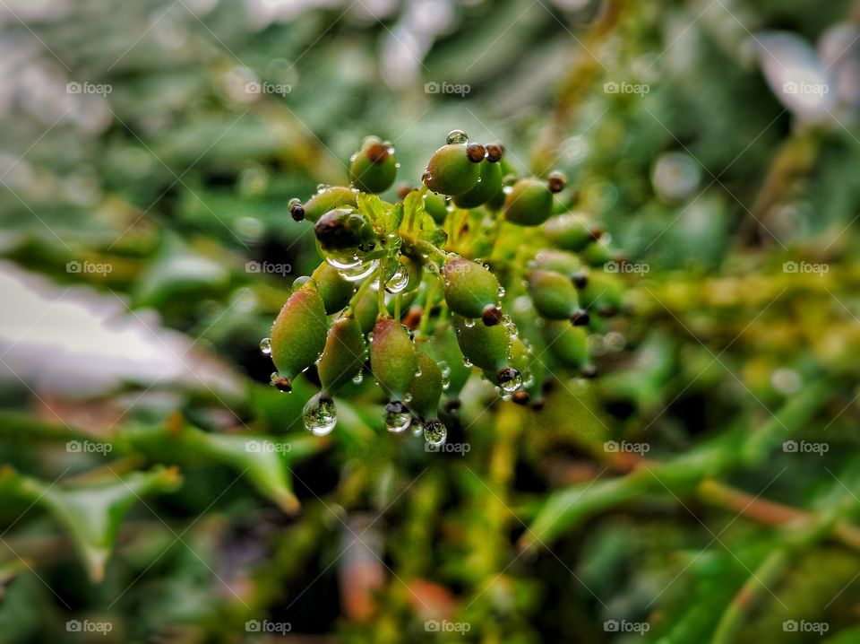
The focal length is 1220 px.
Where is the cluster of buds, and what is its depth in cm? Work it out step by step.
Position in the image: (442, 286)
Endpoints: (264, 340), (606, 246)
Span in the image = √((606 - 264)² + (340 - 246)²) = 355 px
Physical span ≈ 2.8 cm
Depth = focal length · physical span / span in the image = 1220 · 2.8 / 355 = 9.6 cm
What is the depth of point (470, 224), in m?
0.11
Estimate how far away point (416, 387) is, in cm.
9.4
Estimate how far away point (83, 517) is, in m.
0.12
